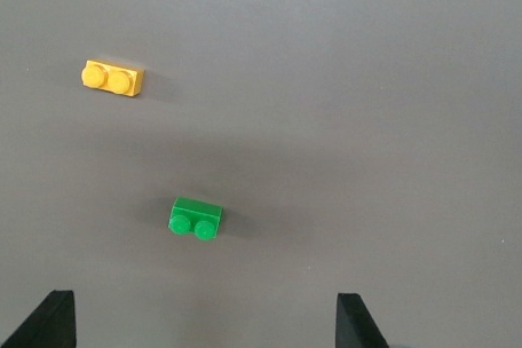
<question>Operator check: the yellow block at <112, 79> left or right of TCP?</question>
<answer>left</answer>
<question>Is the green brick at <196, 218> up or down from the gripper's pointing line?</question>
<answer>down</answer>
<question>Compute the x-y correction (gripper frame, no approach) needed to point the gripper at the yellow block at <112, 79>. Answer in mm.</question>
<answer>left: 137 mm, then up: 96 mm</answer>
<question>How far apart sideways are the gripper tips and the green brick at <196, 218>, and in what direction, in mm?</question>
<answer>left: 41 mm</answer>
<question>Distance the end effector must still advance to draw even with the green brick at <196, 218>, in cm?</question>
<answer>39.5 cm</answer>
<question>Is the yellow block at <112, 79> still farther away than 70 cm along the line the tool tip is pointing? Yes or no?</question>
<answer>no</answer>
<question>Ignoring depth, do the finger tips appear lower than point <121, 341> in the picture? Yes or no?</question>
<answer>no</answer>
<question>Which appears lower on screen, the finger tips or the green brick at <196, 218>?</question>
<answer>the finger tips</answer>
